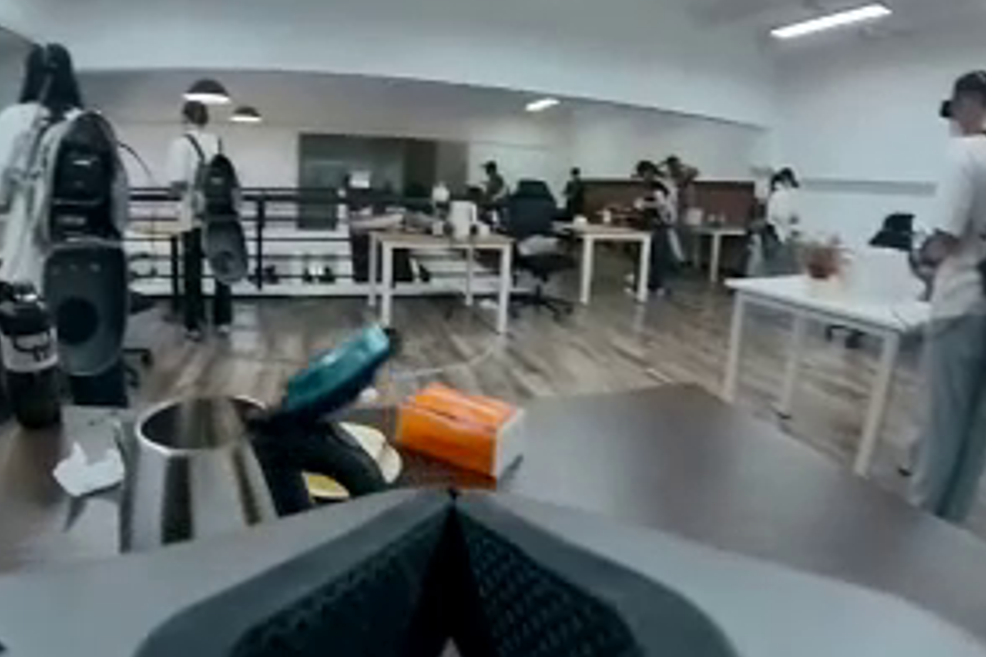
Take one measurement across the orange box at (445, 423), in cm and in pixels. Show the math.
Physical span ≈ 14.9 cm
Opposite edges: (399, 409), (521, 448)
Span in the image = √((521 − 399)² + (448 − 409)²) = 128 px
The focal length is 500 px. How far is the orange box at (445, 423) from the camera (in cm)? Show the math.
Depth = focal length × physical span ÷ span in the image = 500 × 14.9 ÷ 128 = 58.2 cm
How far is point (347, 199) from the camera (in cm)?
457.1
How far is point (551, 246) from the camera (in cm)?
436.6
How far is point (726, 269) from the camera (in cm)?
504.9
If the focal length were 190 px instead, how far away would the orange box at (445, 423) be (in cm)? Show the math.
Depth = focal length × physical span ÷ span in the image = 190 × 14.9 ÷ 128 = 22.1 cm
